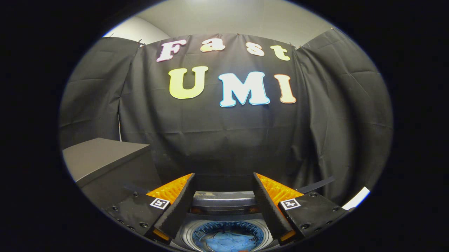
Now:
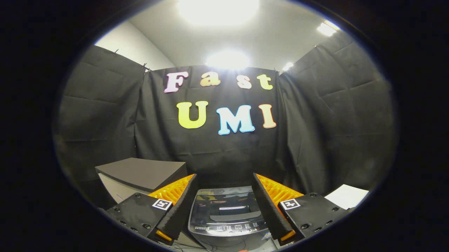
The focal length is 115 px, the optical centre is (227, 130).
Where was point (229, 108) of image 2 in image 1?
[236, 74]
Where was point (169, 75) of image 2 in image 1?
[164, 44]
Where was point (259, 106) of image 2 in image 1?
[275, 76]
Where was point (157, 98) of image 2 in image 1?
[148, 69]
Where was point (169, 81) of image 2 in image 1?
[163, 50]
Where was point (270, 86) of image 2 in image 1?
[287, 58]
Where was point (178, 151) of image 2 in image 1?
[165, 129]
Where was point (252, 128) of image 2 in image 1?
[267, 100]
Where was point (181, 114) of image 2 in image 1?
[173, 83]
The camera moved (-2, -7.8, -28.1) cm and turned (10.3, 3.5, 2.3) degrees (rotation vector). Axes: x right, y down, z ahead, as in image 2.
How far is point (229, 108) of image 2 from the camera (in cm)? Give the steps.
In image 1: (236, 74)
Lens distortion: too large to triangulate
Estimated depth: about 109.0 cm
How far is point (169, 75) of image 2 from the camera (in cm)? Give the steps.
In image 1: (164, 44)
Lens distortion: too large to triangulate
Estimated depth: about 110.8 cm
